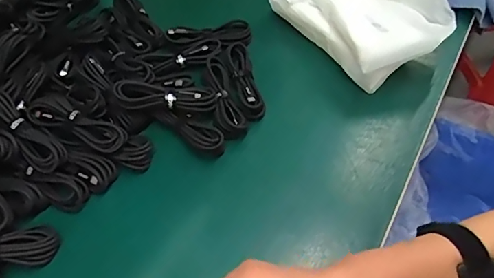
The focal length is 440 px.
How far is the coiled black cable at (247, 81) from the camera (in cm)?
52.9
